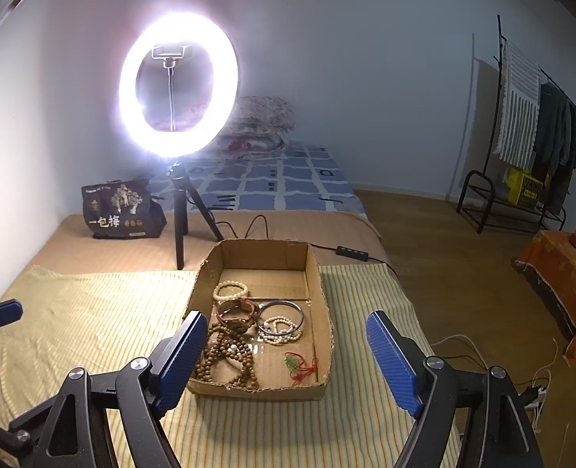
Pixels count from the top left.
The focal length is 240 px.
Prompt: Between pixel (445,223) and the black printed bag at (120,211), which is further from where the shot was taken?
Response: pixel (445,223)

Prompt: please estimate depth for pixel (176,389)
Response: about 6.8 centimetres

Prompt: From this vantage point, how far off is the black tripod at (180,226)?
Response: about 43.5 centimetres

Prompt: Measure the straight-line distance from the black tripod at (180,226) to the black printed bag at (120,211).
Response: about 21.0 centimetres

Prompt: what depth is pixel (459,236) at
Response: about 125.9 centimetres

